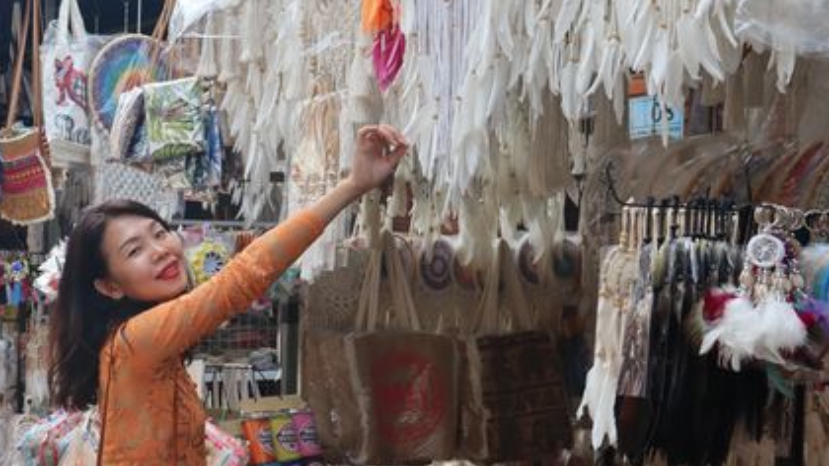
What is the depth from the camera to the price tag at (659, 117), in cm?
328.6
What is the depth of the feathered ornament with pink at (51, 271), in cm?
465.2
